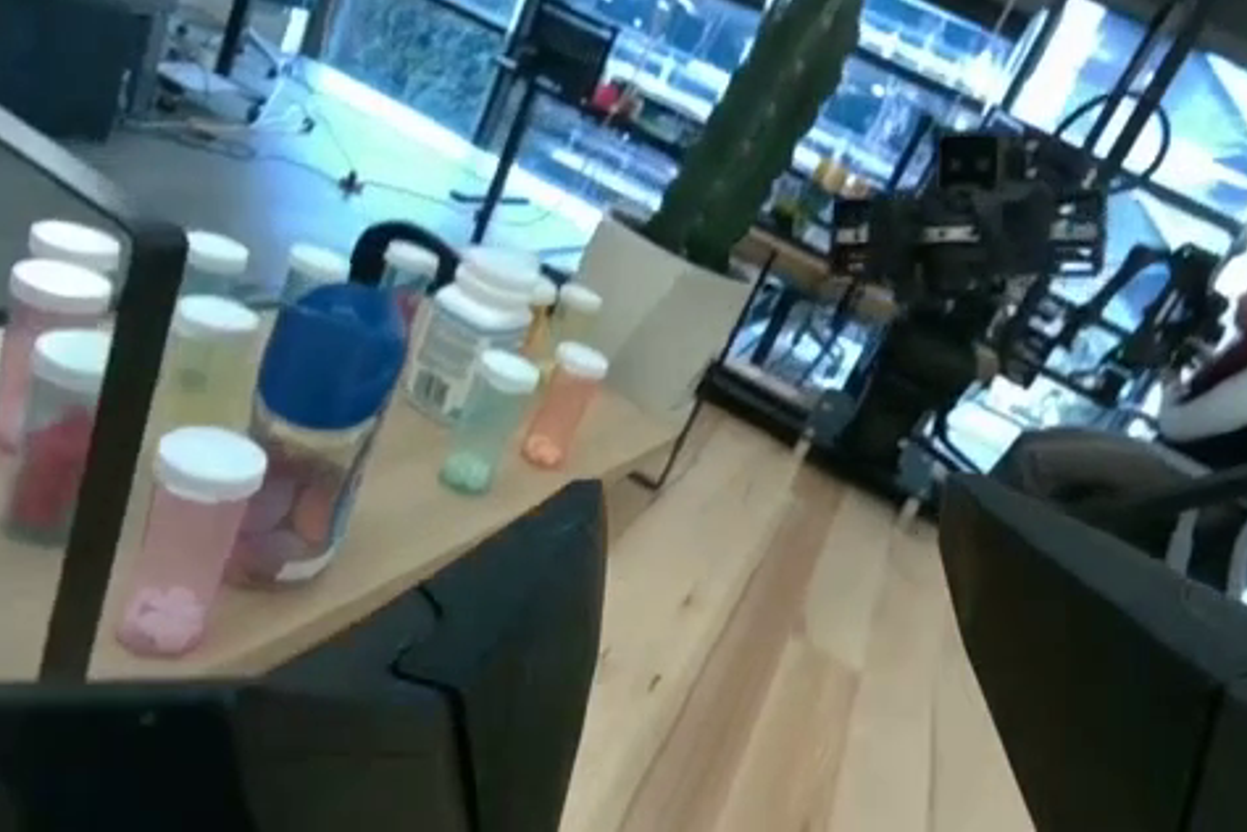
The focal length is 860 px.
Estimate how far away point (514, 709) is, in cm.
6.9
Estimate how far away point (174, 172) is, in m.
3.194
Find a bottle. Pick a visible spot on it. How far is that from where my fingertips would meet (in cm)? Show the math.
Where the fingertips would meet: pixel (773, 516), depth ≈ 11.0 cm
Bottle: pixel (209, 462), depth ≈ 22.2 cm
Ahead = object depth − fingertip depth = 22.2 − 11.0 = 11.2 cm
Right of the fingertips ≈ -13.7 cm
Down from the fingertips ≈ 0.6 cm
Distance = √(ahead² + right² + down²) = √(11.2² + (-13.7)² + 0.6²) = 17.7 cm
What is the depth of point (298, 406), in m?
0.249
